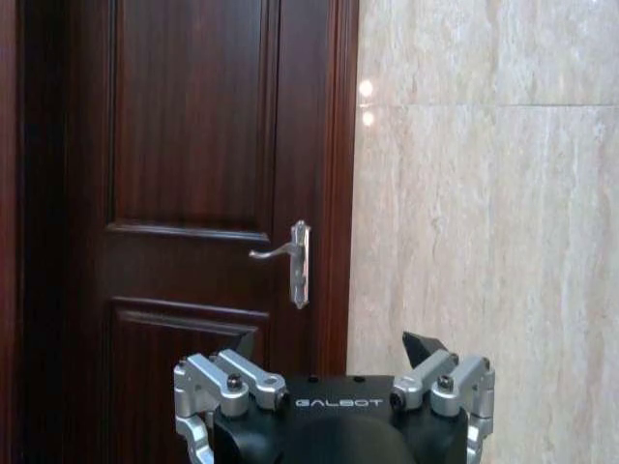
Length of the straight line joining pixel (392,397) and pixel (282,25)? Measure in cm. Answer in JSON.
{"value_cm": 72.0}

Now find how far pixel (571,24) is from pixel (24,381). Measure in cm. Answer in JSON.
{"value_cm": 124.8}

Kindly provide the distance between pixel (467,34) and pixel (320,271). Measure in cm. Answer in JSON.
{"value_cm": 41.3}

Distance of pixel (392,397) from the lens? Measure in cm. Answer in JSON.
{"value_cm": 12.8}

